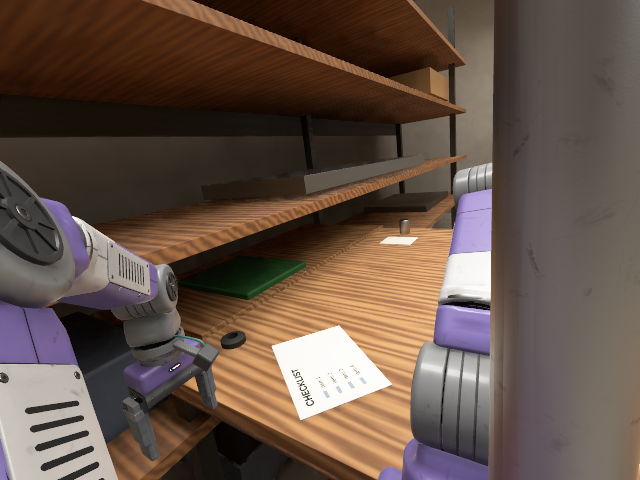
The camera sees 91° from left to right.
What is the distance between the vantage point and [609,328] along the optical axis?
0.098m

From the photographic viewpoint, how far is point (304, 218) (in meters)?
4.057

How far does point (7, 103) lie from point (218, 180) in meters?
1.570

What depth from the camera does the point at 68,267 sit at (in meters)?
0.181

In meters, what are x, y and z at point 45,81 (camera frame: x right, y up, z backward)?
(-1.159, 0.669, -1.314)

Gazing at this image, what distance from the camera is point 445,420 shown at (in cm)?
30.6

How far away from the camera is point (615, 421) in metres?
0.106

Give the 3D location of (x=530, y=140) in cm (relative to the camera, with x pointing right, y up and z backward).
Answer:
(6.6, 3.1, -9.8)

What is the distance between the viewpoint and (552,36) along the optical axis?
3.43 inches

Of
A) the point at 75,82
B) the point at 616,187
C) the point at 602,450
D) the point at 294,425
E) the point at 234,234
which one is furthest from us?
the point at 75,82

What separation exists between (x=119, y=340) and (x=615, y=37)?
4.524ft

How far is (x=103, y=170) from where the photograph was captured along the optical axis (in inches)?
83.51

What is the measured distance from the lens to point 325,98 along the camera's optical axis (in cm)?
241.4

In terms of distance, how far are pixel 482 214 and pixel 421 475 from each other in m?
0.329

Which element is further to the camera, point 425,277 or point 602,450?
point 425,277

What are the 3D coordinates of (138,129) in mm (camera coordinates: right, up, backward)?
(-1104, 672, -1892)

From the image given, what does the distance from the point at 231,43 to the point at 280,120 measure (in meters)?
1.842

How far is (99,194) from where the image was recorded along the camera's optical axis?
82.92 inches

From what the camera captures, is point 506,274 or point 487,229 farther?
point 487,229

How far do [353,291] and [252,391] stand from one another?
697 millimetres

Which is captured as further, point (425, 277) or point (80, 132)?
point (80, 132)

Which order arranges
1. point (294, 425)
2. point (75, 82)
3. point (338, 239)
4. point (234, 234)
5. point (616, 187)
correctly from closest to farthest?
point (616, 187), point (294, 425), point (234, 234), point (75, 82), point (338, 239)

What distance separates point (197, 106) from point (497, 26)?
237.7cm
